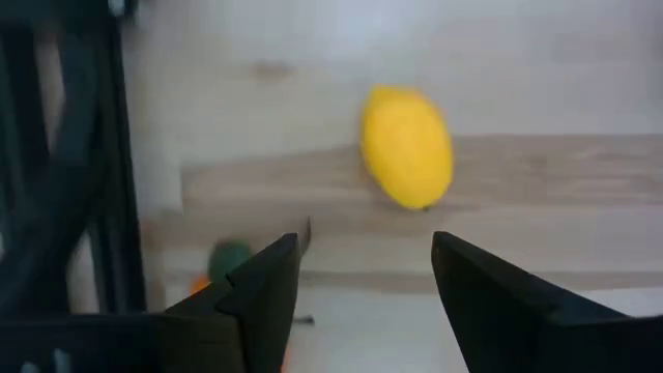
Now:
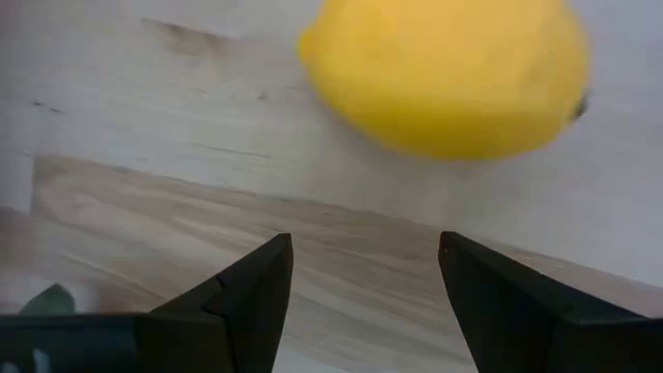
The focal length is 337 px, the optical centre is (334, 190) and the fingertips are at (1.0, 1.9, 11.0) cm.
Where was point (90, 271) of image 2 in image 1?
[229, 231]
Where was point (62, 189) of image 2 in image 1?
[202, 182]
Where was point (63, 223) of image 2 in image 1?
[205, 205]
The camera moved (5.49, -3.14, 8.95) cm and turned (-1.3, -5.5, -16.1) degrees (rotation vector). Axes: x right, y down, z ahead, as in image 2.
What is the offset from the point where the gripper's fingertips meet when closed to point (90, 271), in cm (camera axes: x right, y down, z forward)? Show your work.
Same point in image 1: (229, 231)
Lens distortion: small
Corrected for the turn = (229, 231) rotated by (1.3, 5.5, 16.1) degrees = (257, 197)
Shift in x = 257 - 90 = 167 px
Pixels from centre = 257 - 334 = -77 px
Depth = (focal length * move right - pixels from centre * move ahead) / shift = (337 * 5.49 - (-77) * 8.95) / 167 = (1850.13 - (-689.15)) / 167 = 2539.28 / 167 = 15.2 cm
Right of the camera ≈ -11.2 cm
Down from the camera ≈ 3.7 cm
From the fingertips = (right, down, depth) - fingertips = (-11.2, 3.7, 15.2) - (1.0, 1.9, 11.0) = (-12.2, 1.8, 4.2) cm
Between the fingers? no
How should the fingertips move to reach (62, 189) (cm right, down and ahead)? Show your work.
Same point in image 1: (202, 182)
Lens distortion: small
Corrected for the turn = (202, 182) rotated by (1.3, 5.5, 16.1) degrees = (246, 144)
Shift in x = 246 - 62 = 184 px
Pixels from centre = 246 - 334 = -88 px
Depth = (focal length * move right - pixels from centre * move ahead) / shift = (337 * 5.49 - (-88) * 8.95) / 184 = (1850.13 - (-787.6)) / 184 = 2637.73 / 184 = 14.3 cm
Right of the camera ≈ -11.7 cm
Down from the camera ≈ 0.0 cm
From the fingertips = (right, down, depth) - fingertips = (-11.7, 0.0, 14.3) - (1.0, 1.9, 11.0) = (-12.7, -1.9, 3.3) cm
Between the fingers? no
